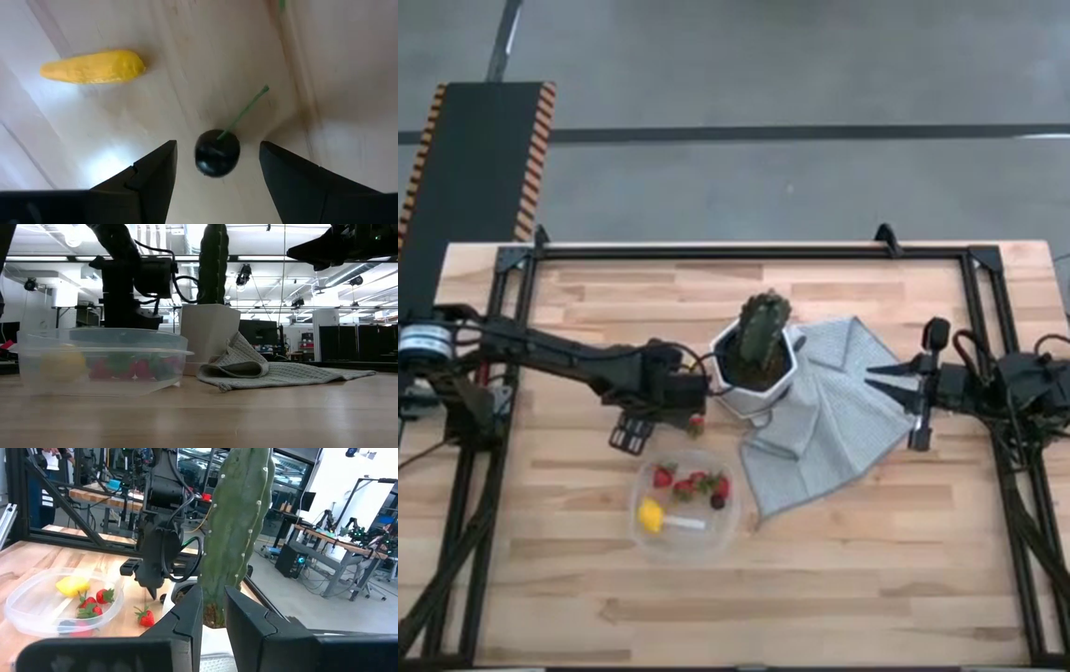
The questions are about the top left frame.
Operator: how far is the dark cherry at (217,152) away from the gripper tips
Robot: About 0.7 centimeters.
